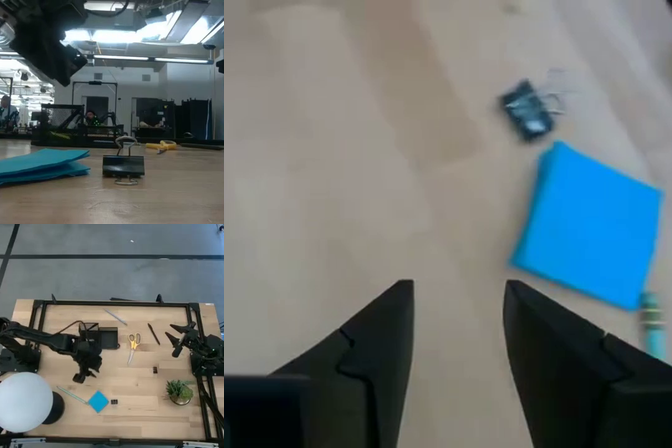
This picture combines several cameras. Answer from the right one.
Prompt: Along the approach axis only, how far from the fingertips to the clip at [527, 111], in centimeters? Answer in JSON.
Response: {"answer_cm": 15.8}

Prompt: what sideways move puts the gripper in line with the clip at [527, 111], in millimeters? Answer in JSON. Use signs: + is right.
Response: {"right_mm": 52}

